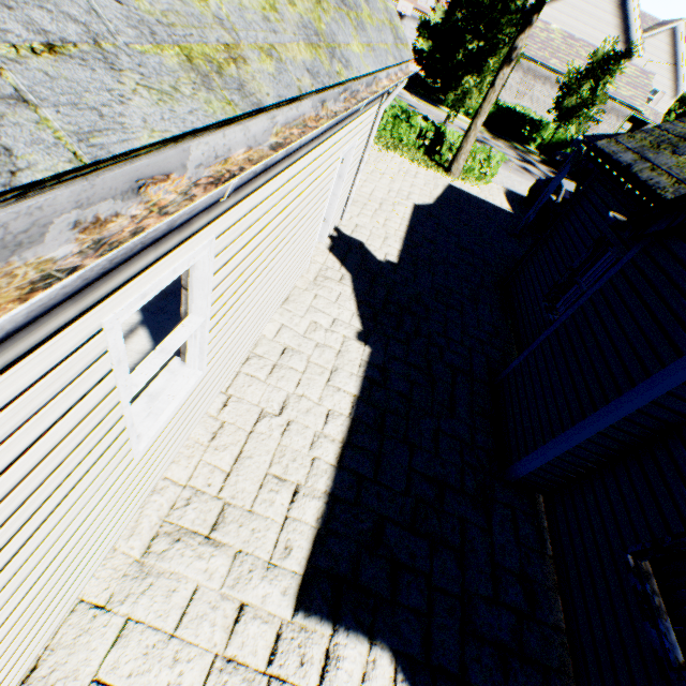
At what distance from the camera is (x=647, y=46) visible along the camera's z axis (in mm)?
37219

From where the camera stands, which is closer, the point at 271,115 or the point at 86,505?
the point at 271,115

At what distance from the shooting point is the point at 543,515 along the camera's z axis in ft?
15.8

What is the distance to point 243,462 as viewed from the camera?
3.99 metres

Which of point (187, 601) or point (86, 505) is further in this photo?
point (187, 601)

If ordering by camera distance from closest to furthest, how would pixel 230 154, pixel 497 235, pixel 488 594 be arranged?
1. pixel 230 154
2. pixel 488 594
3. pixel 497 235

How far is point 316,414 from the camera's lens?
4.74m

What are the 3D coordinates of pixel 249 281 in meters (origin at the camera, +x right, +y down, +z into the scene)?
(-1.01, -0.66, 3.68)

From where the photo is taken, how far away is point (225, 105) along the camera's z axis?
59.9 inches

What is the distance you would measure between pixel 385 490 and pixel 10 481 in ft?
12.0

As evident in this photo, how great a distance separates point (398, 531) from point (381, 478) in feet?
2.04

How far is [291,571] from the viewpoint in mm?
3424

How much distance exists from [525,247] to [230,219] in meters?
12.2

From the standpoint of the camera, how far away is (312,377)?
5145 millimetres

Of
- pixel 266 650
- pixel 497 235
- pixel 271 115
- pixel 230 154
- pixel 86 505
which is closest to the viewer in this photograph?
pixel 230 154

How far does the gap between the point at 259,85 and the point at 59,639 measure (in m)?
4.14

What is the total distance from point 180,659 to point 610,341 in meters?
5.48

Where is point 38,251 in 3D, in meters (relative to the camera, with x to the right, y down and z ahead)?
(-0.83, -0.25, 0.94)

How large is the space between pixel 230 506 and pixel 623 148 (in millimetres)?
9187

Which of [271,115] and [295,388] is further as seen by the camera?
[295,388]

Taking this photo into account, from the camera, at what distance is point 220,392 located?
449 centimetres

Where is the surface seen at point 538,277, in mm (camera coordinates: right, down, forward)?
(4464, -1504, 7828)

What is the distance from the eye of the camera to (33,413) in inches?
58.9
